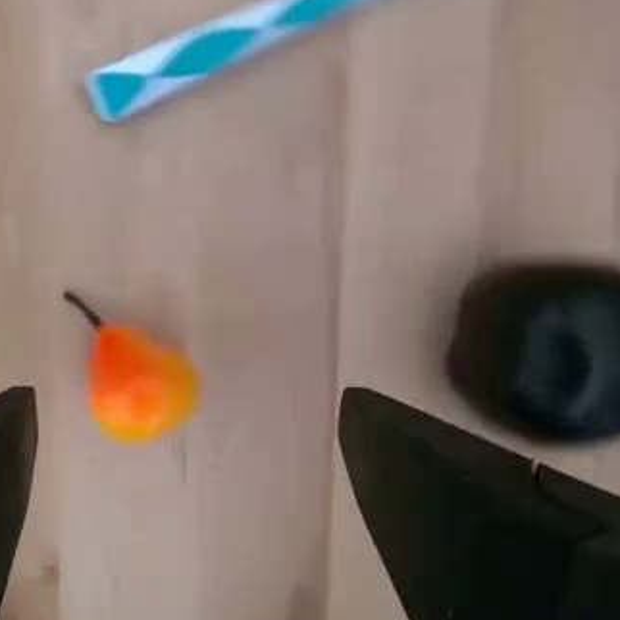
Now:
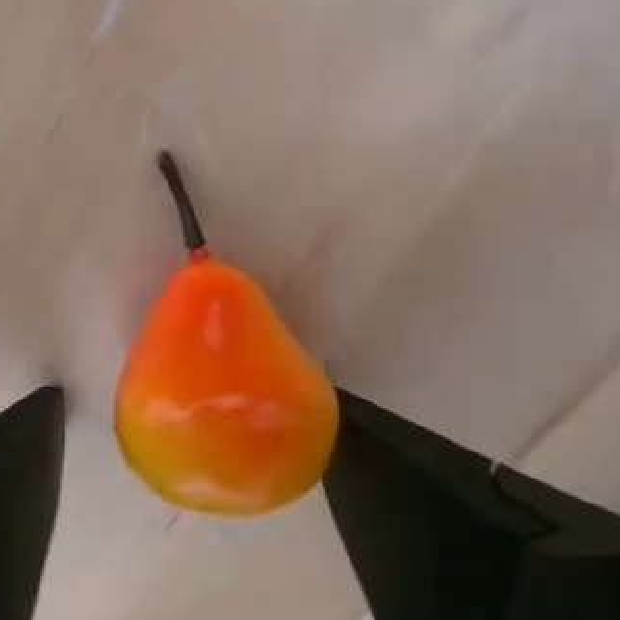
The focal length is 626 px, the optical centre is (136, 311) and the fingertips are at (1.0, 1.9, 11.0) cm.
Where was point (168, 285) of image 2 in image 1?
[96, 345]
